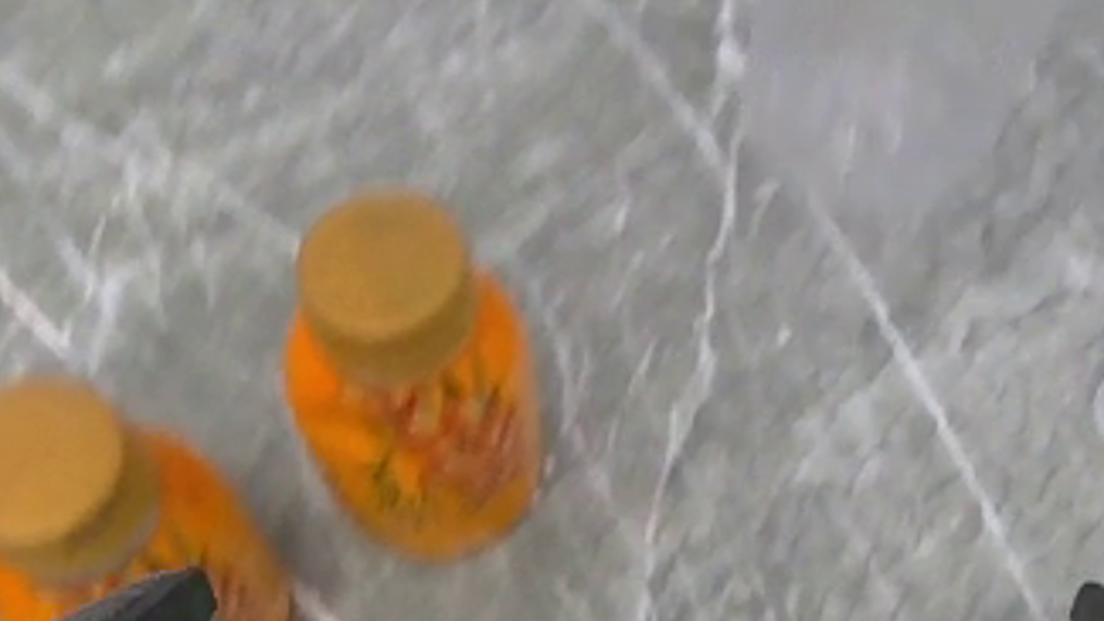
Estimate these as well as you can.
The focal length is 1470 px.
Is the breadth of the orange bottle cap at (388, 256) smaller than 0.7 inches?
No.
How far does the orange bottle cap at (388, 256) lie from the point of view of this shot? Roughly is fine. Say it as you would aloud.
Thirteen inches.
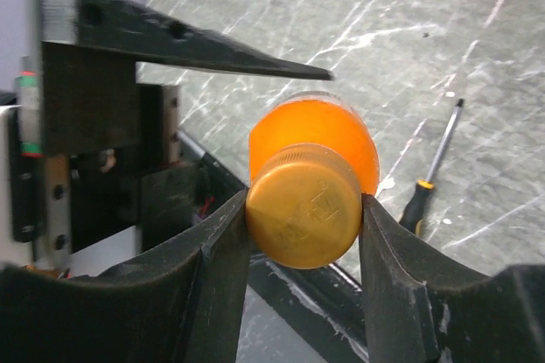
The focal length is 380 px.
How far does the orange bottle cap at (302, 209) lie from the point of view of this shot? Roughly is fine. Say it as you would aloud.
Five inches.
